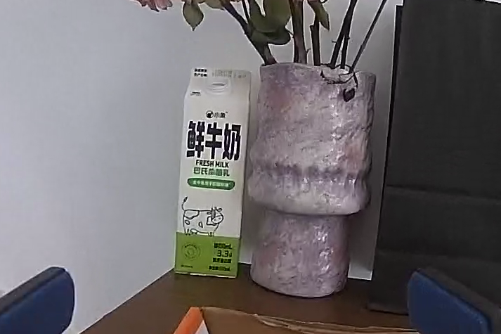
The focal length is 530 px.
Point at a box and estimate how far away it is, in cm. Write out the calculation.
Location: (217, 101)
Endpoints: (205, 274), (219, 69)
Size in pixels = sqrt((219 - 205)^2 + (274 - 69)^2) = 205 px
Actual size: about 23.2 cm
Depth = focal length * actual size / size in pixels = 530 * 23.2 / 205 = 60.0 cm
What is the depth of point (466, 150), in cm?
48.6
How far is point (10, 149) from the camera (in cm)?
77.7
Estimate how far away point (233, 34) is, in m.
0.660
